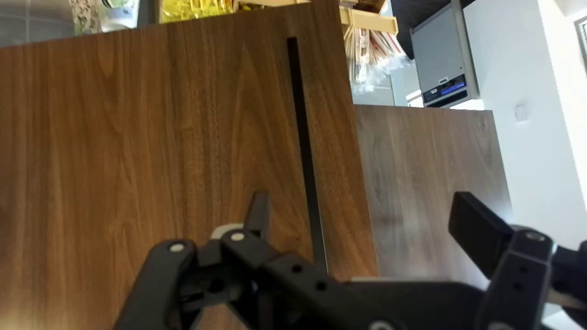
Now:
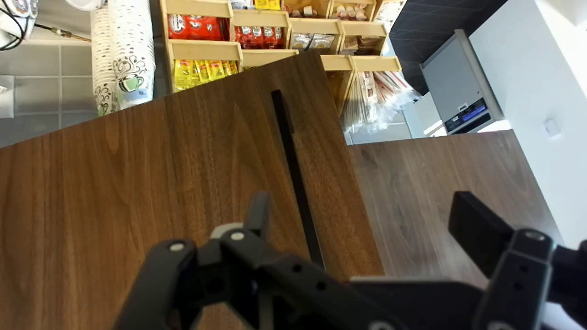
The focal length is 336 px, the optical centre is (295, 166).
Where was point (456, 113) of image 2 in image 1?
[435, 85]
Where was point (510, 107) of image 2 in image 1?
[487, 88]
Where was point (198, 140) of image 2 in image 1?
[201, 78]
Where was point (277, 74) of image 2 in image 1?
[292, 20]
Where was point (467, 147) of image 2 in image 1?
[448, 122]
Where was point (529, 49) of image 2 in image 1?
[518, 32]
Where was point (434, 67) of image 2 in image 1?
[424, 35]
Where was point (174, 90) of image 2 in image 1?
[161, 14]
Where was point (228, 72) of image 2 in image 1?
[222, 5]
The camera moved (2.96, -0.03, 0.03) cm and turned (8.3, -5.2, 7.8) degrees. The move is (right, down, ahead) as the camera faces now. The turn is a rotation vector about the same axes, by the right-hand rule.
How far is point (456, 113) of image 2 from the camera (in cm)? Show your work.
Same point in image 1: (435, 85)
Lens distortion: small
Corrected for the turn = (435, 85) rotated by (-8.3, 5.2, -7.8) degrees = (458, 112)
Disparity in x = 458 − 456 = 2 px, too small to triangulate
Depth by eye ≈ 287.7 cm
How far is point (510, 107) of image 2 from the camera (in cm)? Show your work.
Same point in image 1: (487, 88)
Lens distortion: small
Corrected for the turn = (487, 88) rotated by (-8.3, 5.2, -7.8) degrees = (514, 107)
Disparity in x = 514 − 510 = 4 px, too small to triangulate
Depth by eye ≈ 241.5 cm
